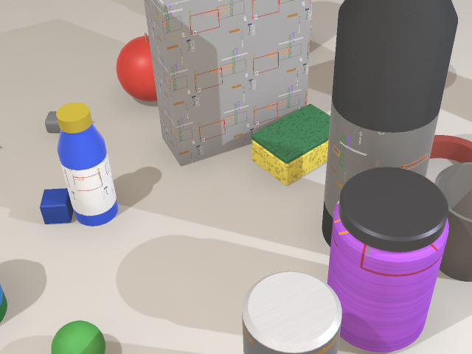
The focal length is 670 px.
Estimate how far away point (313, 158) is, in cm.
71.0
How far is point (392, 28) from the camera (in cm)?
46.6
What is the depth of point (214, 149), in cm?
74.1
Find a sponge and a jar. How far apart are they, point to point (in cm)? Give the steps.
Sponge: at (293, 144), depth ~ 70.0 cm
Jar: at (386, 256), depth ~ 47.1 cm
Offset in the image plane ~ 10.2 cm
Depth offset = 70.0 - 47.1 = 22.9 cm
Straight-line distance = sqrt(offset in the image plane**2 + depth offset**2) = sqrt(10.2**2 + 22.9**2) = 25.1 cm
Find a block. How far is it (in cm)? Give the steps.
Pixel: (56, 206)
Edges: (55, 188), (57, 223)
Span in pixels = sqrt((57 - 55)**2 + (223 - 188)**2) = 35 px
True span ~ 3.5 cm
Distance = focal length * true span / span in pixels = 670 * 3.5 / 35 = 67.0 cm
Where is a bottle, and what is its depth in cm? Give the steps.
Pixel: (85, 166)
Edges: (62, 169), (108, 159)
Span in pixels = sqrt((108 - 62)**2 + (169 - 159)**2) = 47 px
True span ~ 4.4 cm
Distance = focal length * true span / span in pixels = 670 * 4.4 / 47 = 62.7 cm
